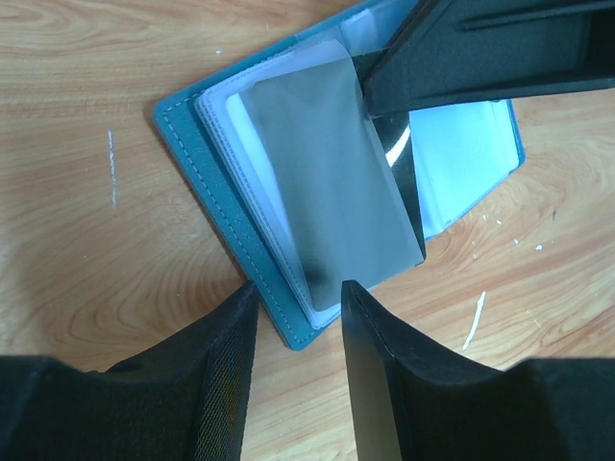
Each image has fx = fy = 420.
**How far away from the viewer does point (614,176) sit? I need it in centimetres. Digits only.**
30.8

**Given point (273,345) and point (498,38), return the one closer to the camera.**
point (498,38)

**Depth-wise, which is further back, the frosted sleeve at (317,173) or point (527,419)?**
frosted sleeve at (317,173)

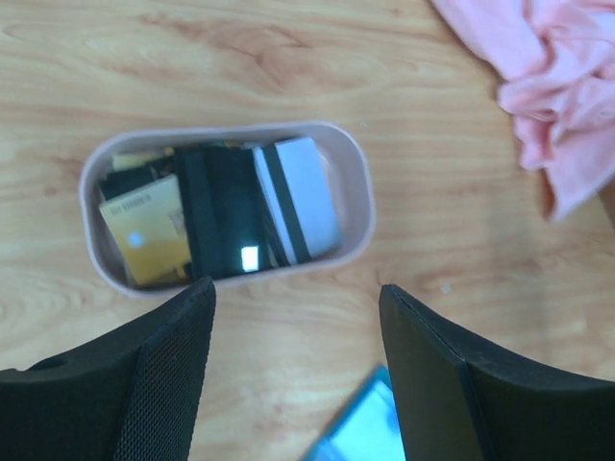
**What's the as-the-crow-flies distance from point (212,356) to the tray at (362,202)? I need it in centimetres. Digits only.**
15.7

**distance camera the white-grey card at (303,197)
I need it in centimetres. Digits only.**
30.8

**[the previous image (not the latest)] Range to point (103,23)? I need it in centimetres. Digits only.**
12.0

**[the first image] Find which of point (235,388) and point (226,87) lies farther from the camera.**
point (226,87)

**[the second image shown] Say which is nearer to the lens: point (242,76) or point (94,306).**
point (94,306)

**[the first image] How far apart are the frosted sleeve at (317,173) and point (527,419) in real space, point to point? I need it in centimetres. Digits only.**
11.8

